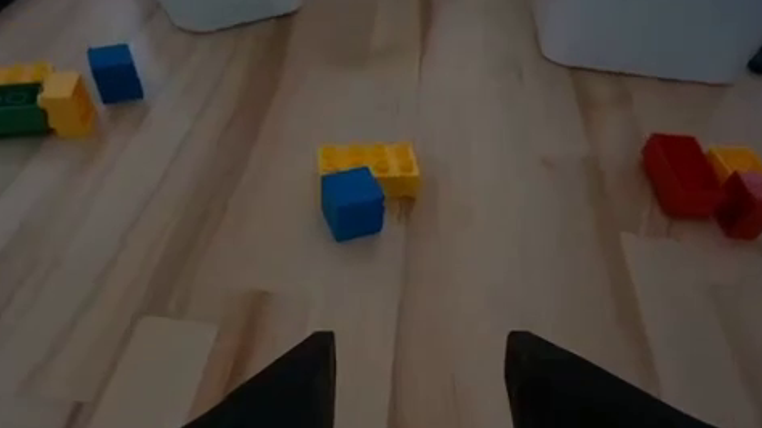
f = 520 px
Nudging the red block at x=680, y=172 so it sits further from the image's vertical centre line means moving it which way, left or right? Right.
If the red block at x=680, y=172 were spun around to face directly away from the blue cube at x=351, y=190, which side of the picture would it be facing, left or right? Right.
